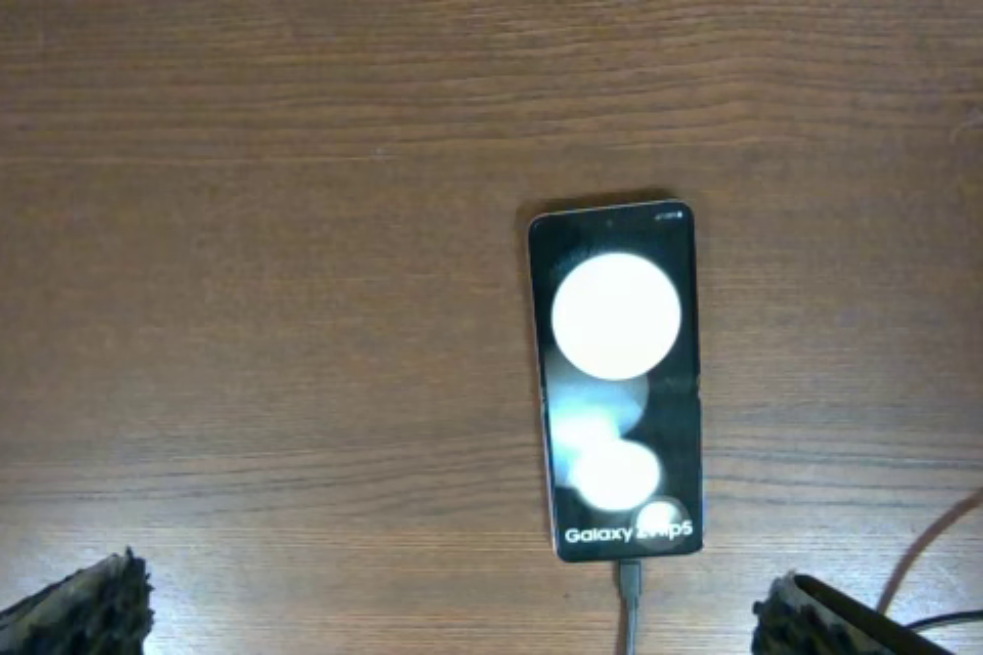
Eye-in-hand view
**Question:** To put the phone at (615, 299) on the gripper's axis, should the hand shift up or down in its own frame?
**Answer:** down

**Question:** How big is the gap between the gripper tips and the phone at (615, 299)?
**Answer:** 21.8 centimetres

